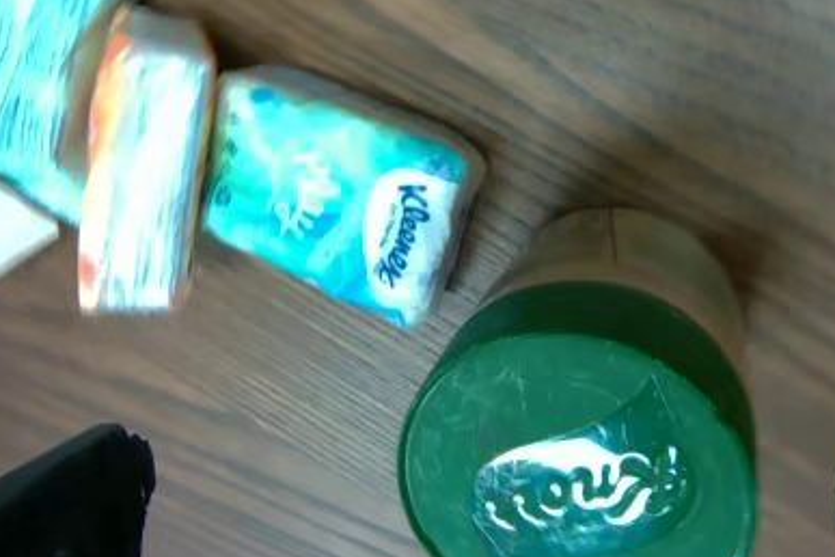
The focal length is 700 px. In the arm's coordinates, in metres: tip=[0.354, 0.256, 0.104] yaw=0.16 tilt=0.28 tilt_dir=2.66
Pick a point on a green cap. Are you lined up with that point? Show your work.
Green cap: pixel (579, 482)
Going straight down, the gripper lands at: (540, 378)
Error right in the picture ≈ 0.007 m
Error up in the picture ≈ -0.018 m
Picture right, in the arm's axes = (cos(yaw), sin(yaw)) = (cos(0.16), sin(0.16)) = (0.987, 0.159)
Picture up, in the arm's axes = (-sin(yaw), cos(yaw)) = (-0.159, 0.987)
Move = error right × picture right + error up × picture up = 0.007 × (0.987, 0.159) + (-0.018) × (-0.159, 0.987) = (0.010, -0.017) m
New position = tip + move = (0.354, 0.256) + (0.010, -0.017) = (0.364, 0.239) m
Distance to move = √(0.010² + (-0.017)²) = 0.01972 m
Lined up (within 0.02 m)? 0.01972 < 0.02, so yes
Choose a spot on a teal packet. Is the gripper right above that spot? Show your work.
Teal packet: pixel (344, 182)
Going straight down, the gripper lands at: (540, 378)
Error right in the picture ≈ -0.065 m
Error up in the picture ≈ 0.017 m
Picture right, in the arm's axes = (cos(yaw), sin(yaw)) = (cos(0.16), sin(0.16)) = (0.987, 0.159)
Picture up, in the arm's axes = (-sin(yaw), cos(yaw)) = (-0.159, 0.987)
Move = error right × picture right + error up × picture up = -0.065 × (0.987, 0.159) + 0.017 × (-0.159, 0.987) = (-0.067, 0.006) m
New position = tip + move = (0.354, 0.256) + (-0.067, 0.006) = (0.287, 0.262) m
Distance to move = √((-0.067)² + 0.006²) = 0.067 m
Lined up (within 0.02 m)? 0.067 ≥ 0.02, so no
